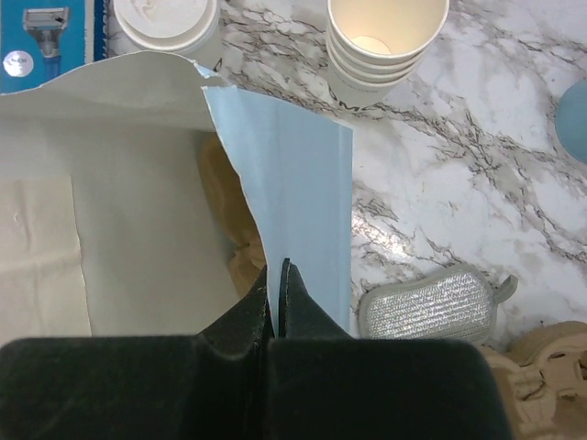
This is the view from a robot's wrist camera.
Query: what is distance between the spot at pixel column 450, row 236 and the spot at pixel column 284, row 99
Use inches. Answer in a sentence.
Result: The distance of the spot at pixel column 450, row 236 from the spot at pixel column 284, row 99 is about 9.9 in.
Query: Distance from camera to the spot at pixel column 335, row 69: does it exceed 20 in?
Result: no
Query: camera to the spot at pixel column 284, row 99 distance pls
Use inches. Answer in a sentence.
Result: The scene depth at the spot at pixel column 284, row 99 is 16.5 in.
